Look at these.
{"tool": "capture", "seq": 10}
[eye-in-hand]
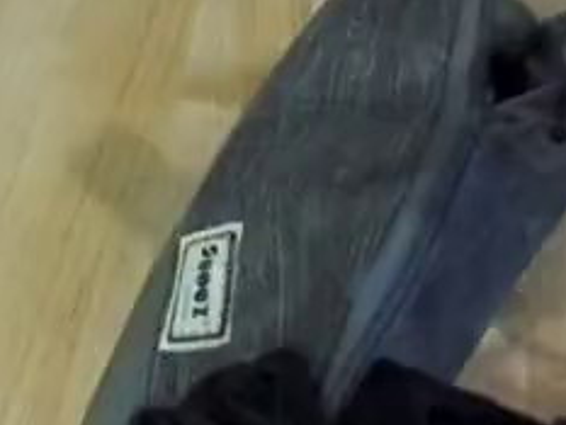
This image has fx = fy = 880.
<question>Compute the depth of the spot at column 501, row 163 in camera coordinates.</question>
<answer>10.0 inches</answer>
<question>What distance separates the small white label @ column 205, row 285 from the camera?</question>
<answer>9.2 inches</answer>
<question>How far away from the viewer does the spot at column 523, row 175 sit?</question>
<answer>10.2 inches</answer>
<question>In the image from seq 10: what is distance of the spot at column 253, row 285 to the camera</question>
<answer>9.1 inches</answer>
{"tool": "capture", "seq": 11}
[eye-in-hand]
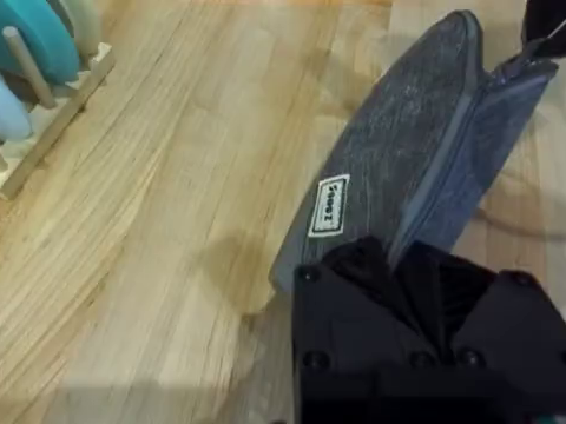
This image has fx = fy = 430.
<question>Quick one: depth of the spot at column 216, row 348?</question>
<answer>9.2 inches</answer>
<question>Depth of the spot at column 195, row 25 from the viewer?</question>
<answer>13.6 inches</answer>
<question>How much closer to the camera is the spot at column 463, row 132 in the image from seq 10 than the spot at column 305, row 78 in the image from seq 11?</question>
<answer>4.7 inches</answer>
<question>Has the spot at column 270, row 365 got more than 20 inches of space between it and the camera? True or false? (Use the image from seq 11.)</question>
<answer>false</answer>
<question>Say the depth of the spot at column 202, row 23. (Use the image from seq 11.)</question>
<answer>13.7 inches</answer>
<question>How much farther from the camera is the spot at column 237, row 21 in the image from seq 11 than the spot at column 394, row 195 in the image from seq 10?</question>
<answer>5.2 inches</answer>
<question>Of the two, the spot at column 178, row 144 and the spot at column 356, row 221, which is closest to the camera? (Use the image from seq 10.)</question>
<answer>the spot at column 356, row 221</answer>
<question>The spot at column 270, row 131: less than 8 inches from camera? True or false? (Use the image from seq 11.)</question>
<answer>false</answer>
